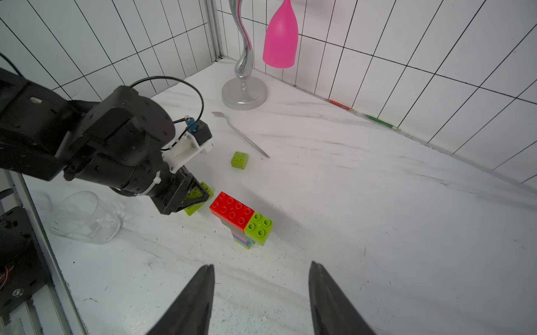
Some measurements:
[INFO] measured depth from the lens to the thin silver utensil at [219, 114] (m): 0.555
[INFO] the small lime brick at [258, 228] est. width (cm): 3.2
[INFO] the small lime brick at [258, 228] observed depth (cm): 26.6
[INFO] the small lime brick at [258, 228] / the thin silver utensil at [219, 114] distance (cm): 38.7
